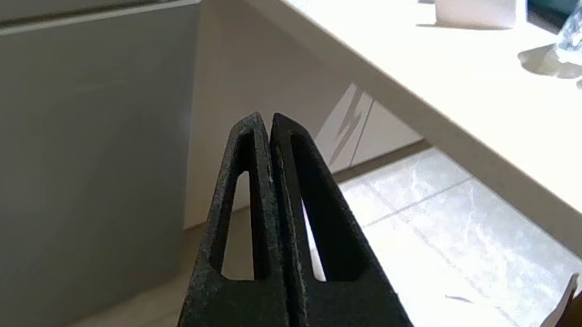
Query: Is the spot at 55,313 out past 50 cm from the camera? Return a boolean.
Result: True
Query: Say which is nearer to the lens: the spot at 542,163 or the spot at 395,233.
Result: spot at 542,163
Query: Guess how far the spot at 51,149 is from the lens. Report lengths in cm. Digits only.
Result: 79.5
Query: Give me the range from the camera to the spot at 382,84. Report lengths in cm. Digits only.
Result: 59.3
Query: Compute the depth of the spot at 141,48 in camera coordinates. Report lengths in cm. Digits only.
Result: 78.6
Query: How far back from the lens is the spot at 493,156? Report lengths in cm. Digits only.
Result: 51.2
